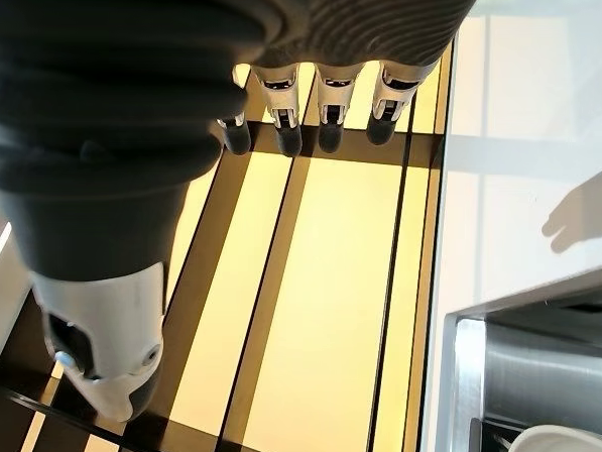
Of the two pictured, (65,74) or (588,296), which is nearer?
(65,74)

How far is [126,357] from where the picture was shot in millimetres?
71

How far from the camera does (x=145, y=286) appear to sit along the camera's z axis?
60 millimetres

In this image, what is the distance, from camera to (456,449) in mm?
294

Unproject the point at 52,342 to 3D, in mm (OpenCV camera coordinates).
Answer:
(-51, 24, 63)

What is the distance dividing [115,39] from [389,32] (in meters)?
0.063

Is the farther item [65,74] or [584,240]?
[584,240]

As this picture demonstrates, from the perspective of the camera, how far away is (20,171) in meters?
0.040

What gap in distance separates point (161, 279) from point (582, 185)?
0.789 feet

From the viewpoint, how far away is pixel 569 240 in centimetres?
20.0

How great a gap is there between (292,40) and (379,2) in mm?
19

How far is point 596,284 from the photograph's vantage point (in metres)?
0.143

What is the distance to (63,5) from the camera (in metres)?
0.038

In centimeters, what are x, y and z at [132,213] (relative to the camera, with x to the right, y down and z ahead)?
(-2.6, -0.2, 4.9)

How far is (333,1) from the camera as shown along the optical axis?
0.213 feet

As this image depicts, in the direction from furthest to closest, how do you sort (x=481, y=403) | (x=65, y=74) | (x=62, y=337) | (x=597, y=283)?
(x=481, y=403) → (x=597, y=283) → (x=62, y=337) → (x=65, y=74)

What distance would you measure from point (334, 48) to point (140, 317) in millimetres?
78

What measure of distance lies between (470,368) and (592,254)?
176mm

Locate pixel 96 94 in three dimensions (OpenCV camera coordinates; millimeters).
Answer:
(-26, -17, 41)

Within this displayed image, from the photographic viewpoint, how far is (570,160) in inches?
8.48

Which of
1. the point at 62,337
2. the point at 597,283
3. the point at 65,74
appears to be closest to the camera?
the point at 65,74

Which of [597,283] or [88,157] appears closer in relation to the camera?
[88,157]
